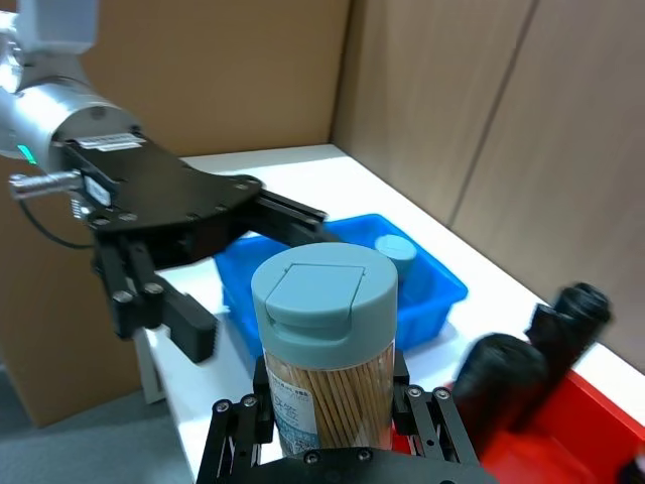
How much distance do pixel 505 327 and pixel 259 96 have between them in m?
0.591

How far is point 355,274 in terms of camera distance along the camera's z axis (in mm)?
121

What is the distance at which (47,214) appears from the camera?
67.2 centimetres

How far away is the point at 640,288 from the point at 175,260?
0.520 metres

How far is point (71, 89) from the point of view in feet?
0.717

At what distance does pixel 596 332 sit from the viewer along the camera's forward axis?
299 mm

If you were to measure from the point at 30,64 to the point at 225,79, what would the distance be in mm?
539

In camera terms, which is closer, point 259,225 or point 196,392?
point 259,225

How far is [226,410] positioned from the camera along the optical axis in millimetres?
137

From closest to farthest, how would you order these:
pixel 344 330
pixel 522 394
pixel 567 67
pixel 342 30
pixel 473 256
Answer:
pixel 344 330, pixel 522 394, pixel 567 67, pixel 473 256, pixel 342 30

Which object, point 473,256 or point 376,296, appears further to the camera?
point 473,256

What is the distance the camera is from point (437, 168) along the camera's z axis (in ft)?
2.232

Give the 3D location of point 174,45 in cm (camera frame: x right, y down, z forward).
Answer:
(-23.7, -32.0, 64.1)

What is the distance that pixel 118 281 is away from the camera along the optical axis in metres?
0.139

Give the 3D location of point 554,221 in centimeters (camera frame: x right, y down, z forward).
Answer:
(31.3, -2.8, 52.6)

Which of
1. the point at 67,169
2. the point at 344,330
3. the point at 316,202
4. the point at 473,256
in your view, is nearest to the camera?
the point at 344,330

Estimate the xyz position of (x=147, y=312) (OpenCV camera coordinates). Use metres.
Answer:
(-0.061, 0.024, 0.139)

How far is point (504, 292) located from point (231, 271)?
389mm

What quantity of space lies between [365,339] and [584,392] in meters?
0.337

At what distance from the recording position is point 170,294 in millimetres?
140

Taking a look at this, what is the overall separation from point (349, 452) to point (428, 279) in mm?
385

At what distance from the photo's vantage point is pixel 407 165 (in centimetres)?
74.0

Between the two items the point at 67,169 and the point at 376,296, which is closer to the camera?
the point at 376,296
